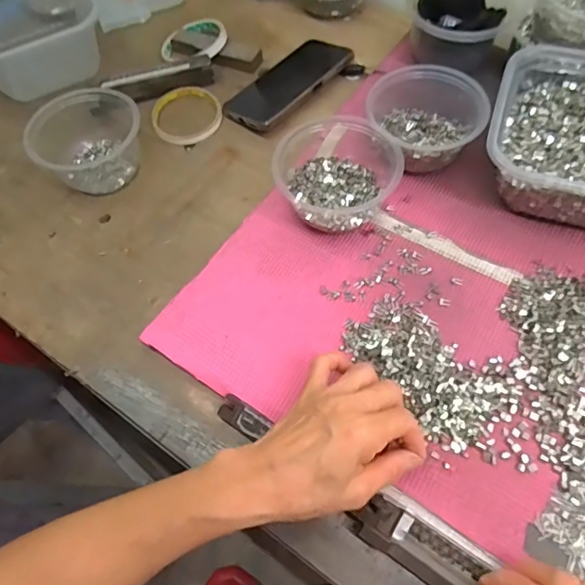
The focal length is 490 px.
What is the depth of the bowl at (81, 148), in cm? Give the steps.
Edge pixels: (23, 141), (138, 141)
True size ≈ 12.5 cm
Size in the image = 138 - 23 = 115 px
Depth = focal length × true size / size in the image = 490 × 12.5 / 115 = 53.3 cm
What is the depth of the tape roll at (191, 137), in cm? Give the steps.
Edge pixels: (151, 116), (222, 116)
True size ≈ 8.4 cm
Size in the image = 222 - 151 = 71 px
Depth = focal length × true size / size in the image = 490 × 8.4 / 71 = 58.0 cm
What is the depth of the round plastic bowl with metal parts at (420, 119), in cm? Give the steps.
Edge pixels: (392, 142), (476, 80)
True size ≈ 10.6 cm
Size in the image = √((476 - 392)² + (142 - 80)²) = 104 px
Depth = focal length × true size / size in the image = 490 × 10.6 / 104 = 49.9 cm
